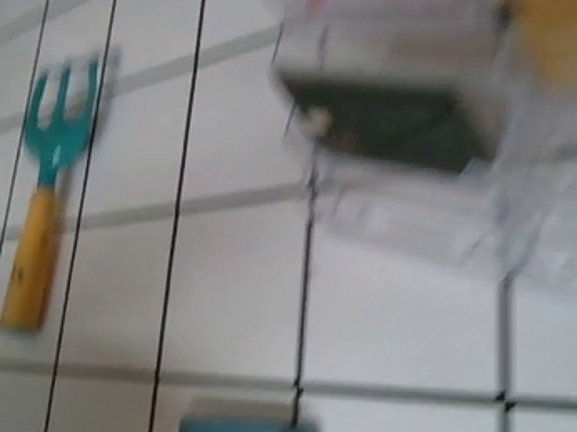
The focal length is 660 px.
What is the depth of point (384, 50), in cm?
24.3
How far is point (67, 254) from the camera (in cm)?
46.1
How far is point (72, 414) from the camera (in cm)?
41.5
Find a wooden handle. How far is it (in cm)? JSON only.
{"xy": [34, 261], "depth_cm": 45.2}
